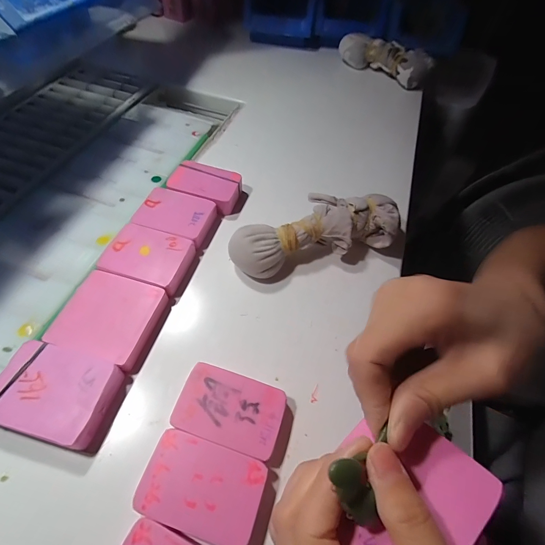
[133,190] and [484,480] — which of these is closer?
[484,480]

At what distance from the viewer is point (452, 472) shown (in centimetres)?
14.1

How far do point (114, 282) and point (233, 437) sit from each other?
156 millimetres

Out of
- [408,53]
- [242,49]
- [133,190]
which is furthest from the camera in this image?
[242,49]

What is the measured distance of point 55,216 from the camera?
1.014 feet

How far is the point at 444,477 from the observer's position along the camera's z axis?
0.140m

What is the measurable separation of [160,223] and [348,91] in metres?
0.505

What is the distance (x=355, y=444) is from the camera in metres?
0.136

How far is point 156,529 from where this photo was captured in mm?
176

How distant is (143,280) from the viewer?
10.43 inches

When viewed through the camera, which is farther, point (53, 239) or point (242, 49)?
point (242, 49)

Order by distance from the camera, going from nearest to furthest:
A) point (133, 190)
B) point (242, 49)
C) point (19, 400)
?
1. point (19, 400)
2. point (133, 190)
3. point (242, 49)

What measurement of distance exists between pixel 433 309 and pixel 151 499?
0.188m

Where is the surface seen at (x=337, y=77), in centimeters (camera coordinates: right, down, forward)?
(12.1, -36.3, 58.7)

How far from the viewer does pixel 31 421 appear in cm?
19.8

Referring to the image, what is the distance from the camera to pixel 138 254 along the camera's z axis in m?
0.278

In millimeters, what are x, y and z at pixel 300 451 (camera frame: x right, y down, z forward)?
(19, 123, 216)

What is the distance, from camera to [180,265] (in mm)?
279

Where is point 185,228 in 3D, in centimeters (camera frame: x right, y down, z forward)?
(-8.3, -4.2, 30.2)

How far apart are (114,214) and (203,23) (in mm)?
517

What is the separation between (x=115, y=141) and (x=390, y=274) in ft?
1.175

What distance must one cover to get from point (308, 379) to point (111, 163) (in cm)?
31.8

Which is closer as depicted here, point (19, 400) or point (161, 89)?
point (19, 400)
